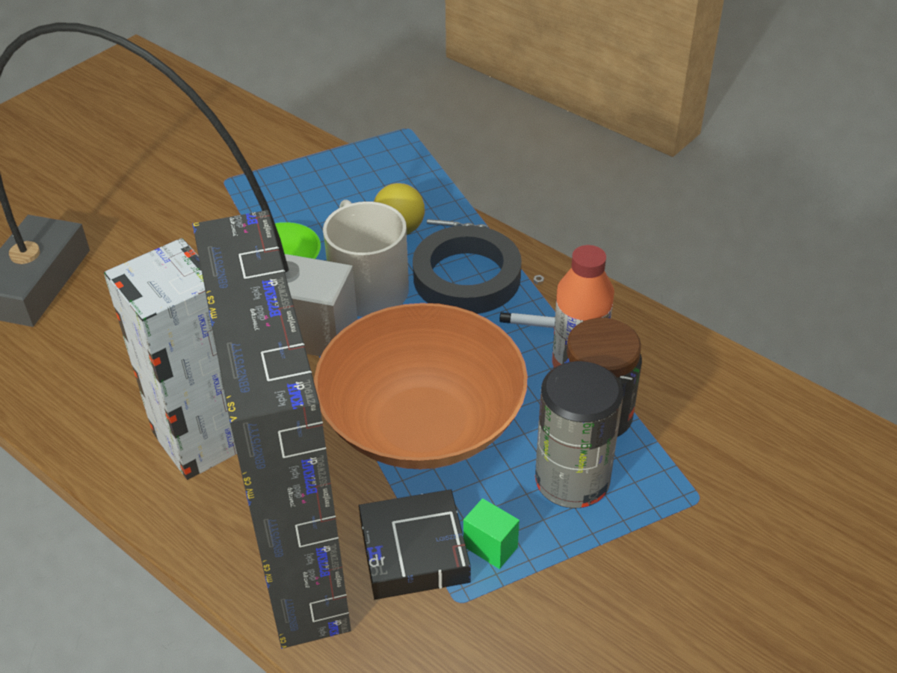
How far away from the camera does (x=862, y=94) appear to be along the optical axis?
107.22 inches

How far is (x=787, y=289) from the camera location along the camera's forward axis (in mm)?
2243

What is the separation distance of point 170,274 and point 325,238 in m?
0.236

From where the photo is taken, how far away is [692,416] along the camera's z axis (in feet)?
3.448

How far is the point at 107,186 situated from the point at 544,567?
0.702 m

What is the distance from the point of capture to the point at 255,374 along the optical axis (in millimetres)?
721

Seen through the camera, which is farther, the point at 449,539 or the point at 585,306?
the point at 585,306

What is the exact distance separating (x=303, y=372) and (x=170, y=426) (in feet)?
0.917

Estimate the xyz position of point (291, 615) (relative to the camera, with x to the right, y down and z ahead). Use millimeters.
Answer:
(-119, 211, 857)

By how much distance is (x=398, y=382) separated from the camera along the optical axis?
3.528 ft

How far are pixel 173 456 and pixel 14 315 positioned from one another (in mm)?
263

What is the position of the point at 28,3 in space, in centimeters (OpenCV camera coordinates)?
(-114.0, -90.5, 307.9)

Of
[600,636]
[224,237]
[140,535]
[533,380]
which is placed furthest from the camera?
[533,380]

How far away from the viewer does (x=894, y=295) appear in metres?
2.227

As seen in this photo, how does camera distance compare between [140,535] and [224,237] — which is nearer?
[224,237]

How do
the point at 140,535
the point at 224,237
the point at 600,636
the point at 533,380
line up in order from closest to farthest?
the point at 224,237 → the point at 600,636 → the point at 140,535 → the point at 533,380

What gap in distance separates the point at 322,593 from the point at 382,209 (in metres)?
0.437

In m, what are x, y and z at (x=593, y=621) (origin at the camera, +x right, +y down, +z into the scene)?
(0.116, 0.226, 0.902)

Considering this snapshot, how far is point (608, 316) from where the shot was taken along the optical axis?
3.398 feet

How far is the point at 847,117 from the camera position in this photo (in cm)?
265.6

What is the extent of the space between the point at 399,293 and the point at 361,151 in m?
0.273

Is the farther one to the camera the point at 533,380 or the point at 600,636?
the point at 533,380

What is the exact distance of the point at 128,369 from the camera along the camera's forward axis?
1.101 meters
